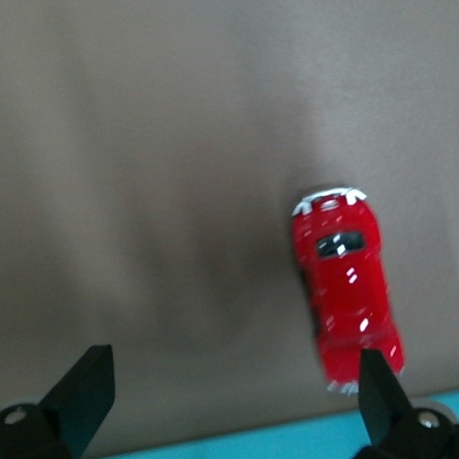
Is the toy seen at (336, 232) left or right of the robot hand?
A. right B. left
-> A
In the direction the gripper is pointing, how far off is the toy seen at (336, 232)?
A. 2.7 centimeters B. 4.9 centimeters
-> B
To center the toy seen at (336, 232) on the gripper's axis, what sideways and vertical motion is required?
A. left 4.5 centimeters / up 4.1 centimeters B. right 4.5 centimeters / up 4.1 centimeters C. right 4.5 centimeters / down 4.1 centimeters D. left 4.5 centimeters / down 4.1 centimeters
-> B
